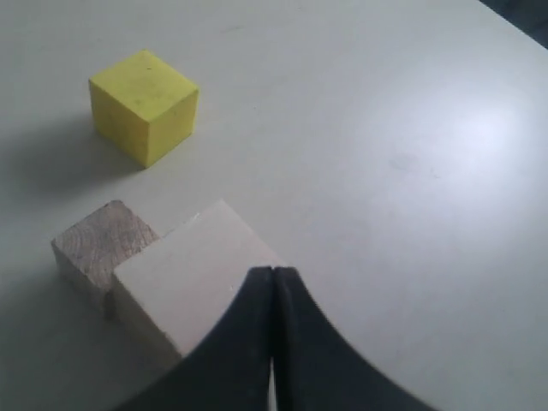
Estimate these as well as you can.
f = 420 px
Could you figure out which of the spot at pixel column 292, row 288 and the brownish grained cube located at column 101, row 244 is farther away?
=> brownish grained cube located at column 101, row 244
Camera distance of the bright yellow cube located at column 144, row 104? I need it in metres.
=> 0.314
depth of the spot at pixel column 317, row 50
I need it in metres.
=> 0.515
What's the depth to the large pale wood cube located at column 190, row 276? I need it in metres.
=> 0.236
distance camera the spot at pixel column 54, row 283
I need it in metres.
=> 0.288
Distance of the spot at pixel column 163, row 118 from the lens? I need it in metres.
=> 0.323
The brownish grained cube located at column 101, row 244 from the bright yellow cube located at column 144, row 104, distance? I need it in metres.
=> 0.111
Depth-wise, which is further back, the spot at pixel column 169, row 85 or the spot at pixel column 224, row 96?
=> spot at pixel column 224, row 96
